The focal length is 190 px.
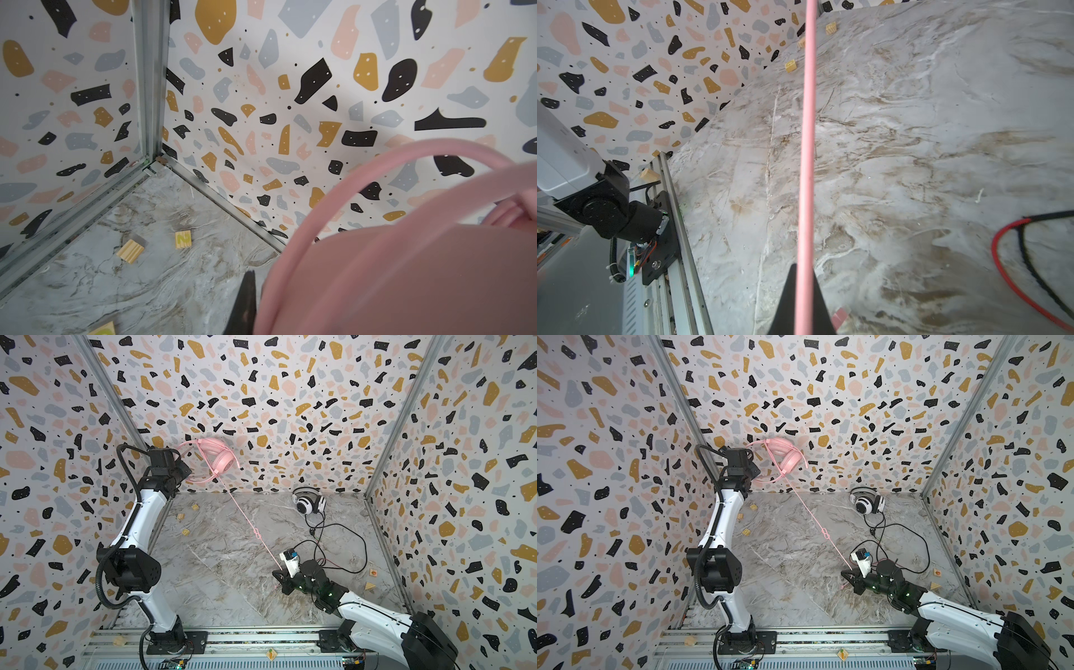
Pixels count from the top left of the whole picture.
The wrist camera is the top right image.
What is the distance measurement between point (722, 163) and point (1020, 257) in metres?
0.455

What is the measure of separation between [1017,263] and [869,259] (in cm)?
11.7

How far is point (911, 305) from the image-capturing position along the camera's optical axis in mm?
169

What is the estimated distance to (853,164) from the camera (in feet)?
0.902

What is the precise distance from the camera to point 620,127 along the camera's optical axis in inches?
20.76

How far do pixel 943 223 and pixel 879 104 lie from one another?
0.654ft

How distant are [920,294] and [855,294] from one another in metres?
0.058

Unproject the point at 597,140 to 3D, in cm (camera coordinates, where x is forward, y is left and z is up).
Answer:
(51.1, 55.2, 6.5)

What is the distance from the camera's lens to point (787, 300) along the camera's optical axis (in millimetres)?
69

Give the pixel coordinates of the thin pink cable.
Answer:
[807, 145]

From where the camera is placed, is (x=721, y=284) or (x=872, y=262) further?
(x=721, y=284)

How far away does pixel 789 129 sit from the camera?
0.386 meters

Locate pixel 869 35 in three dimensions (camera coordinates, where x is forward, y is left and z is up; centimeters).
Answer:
(45.4, -16.5, 29.3)

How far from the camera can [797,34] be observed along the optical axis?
0.720m

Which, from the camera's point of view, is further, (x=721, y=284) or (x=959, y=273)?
(x=721, y=284)

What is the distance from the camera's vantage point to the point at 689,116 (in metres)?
0.616

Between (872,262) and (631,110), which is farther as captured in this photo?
(631,110)

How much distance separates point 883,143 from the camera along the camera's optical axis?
27.4 centimetres
